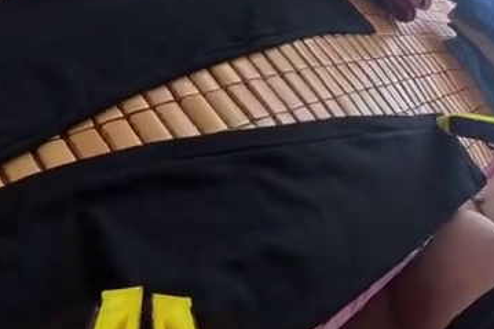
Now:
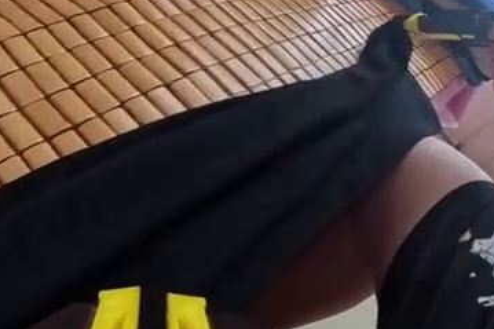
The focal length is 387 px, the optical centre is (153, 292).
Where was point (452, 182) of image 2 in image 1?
out of view
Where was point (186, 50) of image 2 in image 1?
[251, 85]
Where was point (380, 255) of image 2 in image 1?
out of view
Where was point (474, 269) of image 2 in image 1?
out of view
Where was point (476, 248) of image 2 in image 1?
out of view
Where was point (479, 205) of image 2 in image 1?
out of view
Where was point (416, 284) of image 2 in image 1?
out of view
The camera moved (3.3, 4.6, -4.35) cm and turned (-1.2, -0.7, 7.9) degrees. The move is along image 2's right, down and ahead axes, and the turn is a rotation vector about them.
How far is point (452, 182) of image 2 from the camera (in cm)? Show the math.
Same point in image 1: out of view, so can't triangulate
Estimated depth ≈ 37.8 cm
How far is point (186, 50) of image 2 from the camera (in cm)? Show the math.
Same point in image 1: (251, 85)
Lens distortion: too large to triangulate
Estimated depth ≈ 36.9 cm
